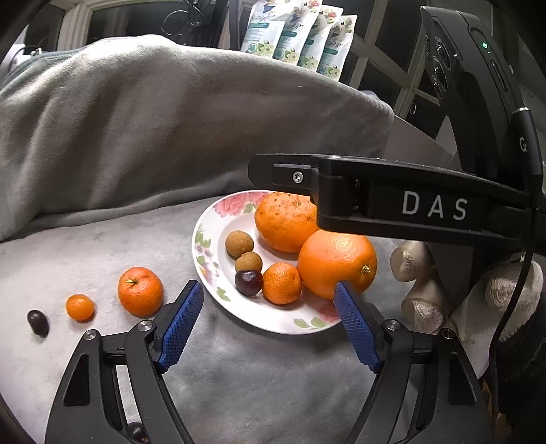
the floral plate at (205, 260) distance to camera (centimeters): 17.6
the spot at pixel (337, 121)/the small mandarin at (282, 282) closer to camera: small mandarin at (282, 282)
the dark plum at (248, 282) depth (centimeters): 16.8
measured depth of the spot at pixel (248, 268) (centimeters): 18.3
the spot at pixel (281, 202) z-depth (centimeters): 20.8
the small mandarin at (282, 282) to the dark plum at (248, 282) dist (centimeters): 2.8
